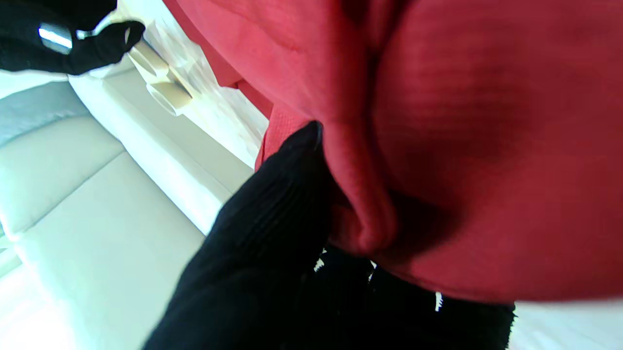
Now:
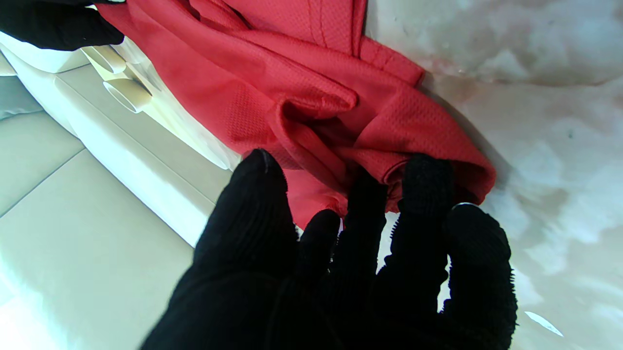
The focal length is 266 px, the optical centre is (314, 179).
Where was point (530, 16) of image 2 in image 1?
out of view
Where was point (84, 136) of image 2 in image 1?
[125, 138]
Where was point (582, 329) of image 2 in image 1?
out of view
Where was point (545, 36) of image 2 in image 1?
out of view
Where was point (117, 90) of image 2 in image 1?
[159, 93]
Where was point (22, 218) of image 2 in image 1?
[61, 220]
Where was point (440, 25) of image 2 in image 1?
out of view
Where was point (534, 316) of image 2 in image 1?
out of view
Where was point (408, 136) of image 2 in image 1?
moved
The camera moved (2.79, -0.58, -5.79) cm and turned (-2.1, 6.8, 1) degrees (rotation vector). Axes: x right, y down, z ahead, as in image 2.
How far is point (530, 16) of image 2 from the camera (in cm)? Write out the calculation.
Match in image 1: out of view, so can't triangulate
Depth by eye ≈ 6.8 cm
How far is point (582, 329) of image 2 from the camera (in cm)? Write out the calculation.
Match in image 1: out of view, so can't triangulate
Depth by eye ≈ 12.3 cm
